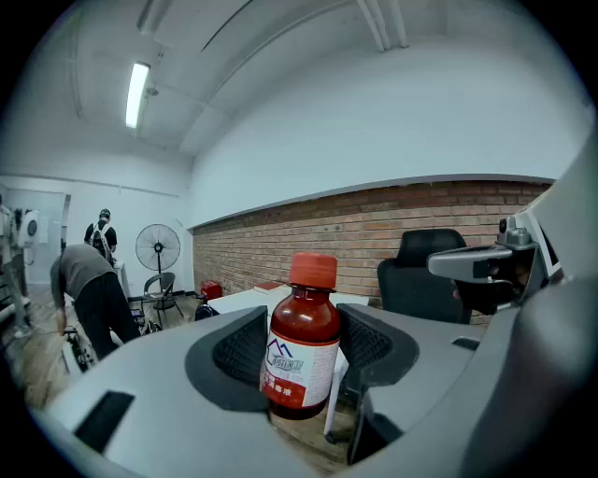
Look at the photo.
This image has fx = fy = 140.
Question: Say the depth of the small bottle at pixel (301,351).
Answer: 65 mm

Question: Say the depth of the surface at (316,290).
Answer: 77 mm

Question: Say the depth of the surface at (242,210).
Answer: 1306 mm

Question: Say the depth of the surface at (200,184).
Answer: 2143 mm

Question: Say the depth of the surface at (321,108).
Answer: 859 mm

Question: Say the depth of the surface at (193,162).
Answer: 2584 mm

